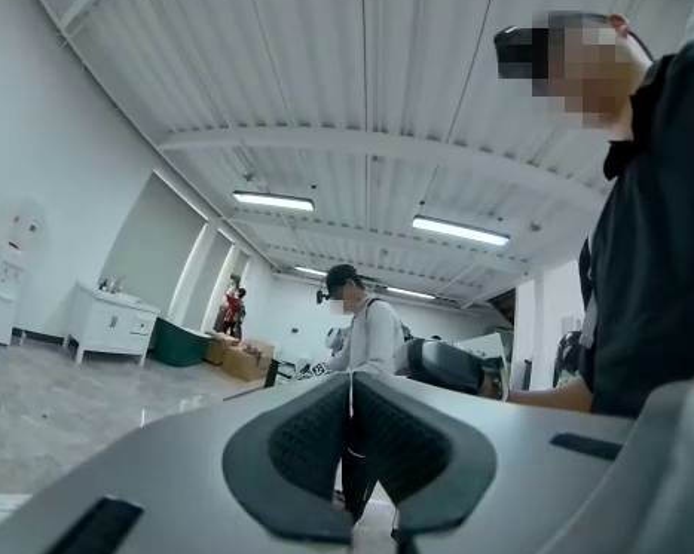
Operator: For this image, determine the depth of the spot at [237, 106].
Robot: 1.77 m.
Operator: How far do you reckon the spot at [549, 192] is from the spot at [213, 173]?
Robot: 4.39 m.
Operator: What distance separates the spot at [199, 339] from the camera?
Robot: 3.46 m.
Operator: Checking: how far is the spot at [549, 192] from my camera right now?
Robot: 1.61 m.
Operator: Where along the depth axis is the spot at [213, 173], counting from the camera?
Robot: 3.00 m.
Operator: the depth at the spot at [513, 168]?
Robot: 1.62 m.
